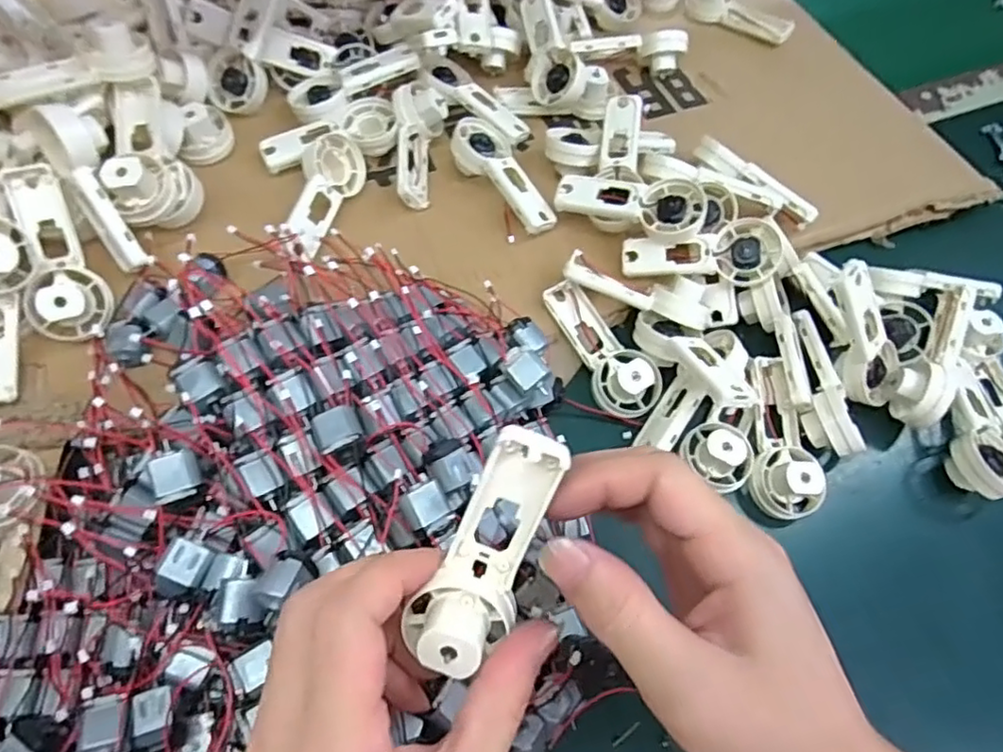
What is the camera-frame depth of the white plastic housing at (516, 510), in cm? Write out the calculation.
Edge pixels: (554, 440), (429, 670)
True size parallel to the image plane ≈ 8.9 cm
Size in the image = √((554 − 429)² + (670 − 440)²) = 262 px
Focal length ≈ 640 px
Depth = focal length × true size ÷ size in the image = 640 × 8.9 ÷ 262 = 21.7 cm
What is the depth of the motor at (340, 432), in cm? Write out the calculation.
Edge pixels: (313, 438), (359, 419)
True size parallel to the image plane ≈ 2.2 cm
Size in the image = √((359 − 313)² + (438 − 419)²) = 50 px
Depth = focal length × true size ÷ size in the image = 640 × 2.2 ÷ 50 = 28.2 cm
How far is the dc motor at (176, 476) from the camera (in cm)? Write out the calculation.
Edge pixels: (144, 484), (199, 465)
True size parallel to the image plane ≈ 2.4 cm
Size in the image = √((199 − 144)² + (484 − 465)²) = 58 px
Depth = focal length × true size ÷ size in the image = 640 × 2.4 ÷ 58 = 26.5 cm
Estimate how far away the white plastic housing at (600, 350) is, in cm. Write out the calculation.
Edge pixels: (567, 280), (639, 418)
True size parallel to the image plane ≈ 9.5 cm
Size in the image = √((639 − 567)² + (418 − 280)²) = 156 px
Depth = focal length × true size ÷ size in the image = 640 × 9.5 ÷ 156 = 39.0 cm
